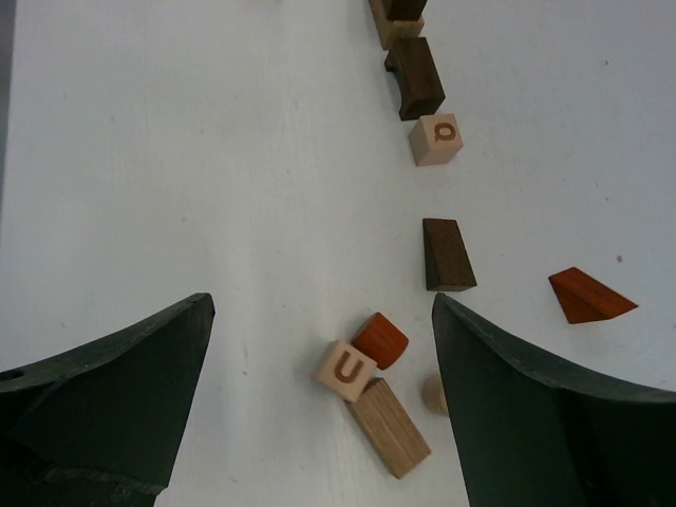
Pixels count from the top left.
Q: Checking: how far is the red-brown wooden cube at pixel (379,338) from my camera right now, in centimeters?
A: 28 cm.
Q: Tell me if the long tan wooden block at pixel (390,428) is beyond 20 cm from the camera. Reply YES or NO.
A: YES.
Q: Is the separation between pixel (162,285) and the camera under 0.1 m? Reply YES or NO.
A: NO.
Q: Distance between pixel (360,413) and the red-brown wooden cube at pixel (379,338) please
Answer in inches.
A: 2 in.
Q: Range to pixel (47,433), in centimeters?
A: 7 cm.
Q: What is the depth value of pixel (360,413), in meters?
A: 0.27 m.
